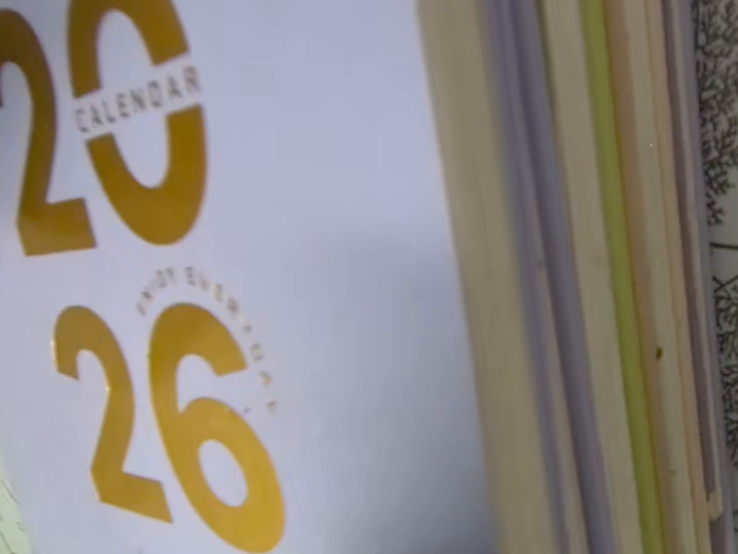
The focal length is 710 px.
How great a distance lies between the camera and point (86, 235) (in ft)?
0.48

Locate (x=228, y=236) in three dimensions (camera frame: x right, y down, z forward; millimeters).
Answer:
(-17, -5, 113)

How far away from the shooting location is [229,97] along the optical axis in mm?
105

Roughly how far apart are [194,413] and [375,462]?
0.147 feet

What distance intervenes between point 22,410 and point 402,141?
0.457ft

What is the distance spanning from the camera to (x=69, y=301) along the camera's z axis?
0.520ft

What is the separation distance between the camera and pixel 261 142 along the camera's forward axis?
10.2 centimetres

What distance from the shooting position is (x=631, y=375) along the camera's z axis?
0.311ft

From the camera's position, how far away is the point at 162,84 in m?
0.12

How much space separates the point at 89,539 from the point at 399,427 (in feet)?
0.39

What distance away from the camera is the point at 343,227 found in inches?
3.67

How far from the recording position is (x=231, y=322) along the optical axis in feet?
0.39

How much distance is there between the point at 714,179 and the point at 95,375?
0.12 metres

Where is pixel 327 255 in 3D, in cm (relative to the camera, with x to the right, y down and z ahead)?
(-0.4, -0.2, 9.7)

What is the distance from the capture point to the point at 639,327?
97 mm

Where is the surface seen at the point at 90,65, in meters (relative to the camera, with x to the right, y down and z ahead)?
(-0.038, -0.029, 0.130)
